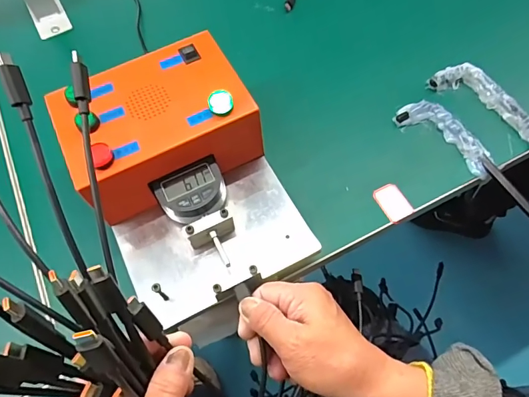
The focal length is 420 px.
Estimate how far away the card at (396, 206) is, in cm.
38.0
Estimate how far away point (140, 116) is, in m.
0.326
